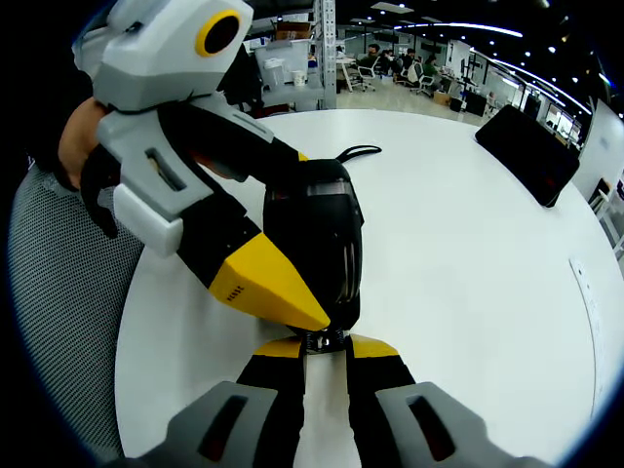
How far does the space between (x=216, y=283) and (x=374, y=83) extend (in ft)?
17.806

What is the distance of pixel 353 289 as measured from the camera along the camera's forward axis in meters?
0.089

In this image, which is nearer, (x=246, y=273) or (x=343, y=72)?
(x=246, y=273)

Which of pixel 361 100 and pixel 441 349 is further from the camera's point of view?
pixel 361 100

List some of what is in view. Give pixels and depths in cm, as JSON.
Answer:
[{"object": "tape measure", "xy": [317, 228], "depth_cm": 8.0}]

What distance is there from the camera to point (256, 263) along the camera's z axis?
0.068m

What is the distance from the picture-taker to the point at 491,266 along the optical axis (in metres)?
0.144

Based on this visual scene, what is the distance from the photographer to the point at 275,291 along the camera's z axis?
0.069m

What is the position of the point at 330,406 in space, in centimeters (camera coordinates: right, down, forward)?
(0.6, 10.1, 9.6)

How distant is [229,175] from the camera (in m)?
0.130

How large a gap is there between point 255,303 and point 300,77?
1.109 metres

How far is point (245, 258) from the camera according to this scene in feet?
0.215

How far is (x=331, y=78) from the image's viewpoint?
26.86 inches

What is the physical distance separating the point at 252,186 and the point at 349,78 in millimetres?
4381

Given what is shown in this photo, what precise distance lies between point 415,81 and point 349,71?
5.232ft

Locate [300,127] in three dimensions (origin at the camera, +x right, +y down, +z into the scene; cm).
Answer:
(-3.6, -20.6, 33.7)

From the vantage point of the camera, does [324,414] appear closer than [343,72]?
Yes

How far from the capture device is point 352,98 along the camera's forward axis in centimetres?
285.1
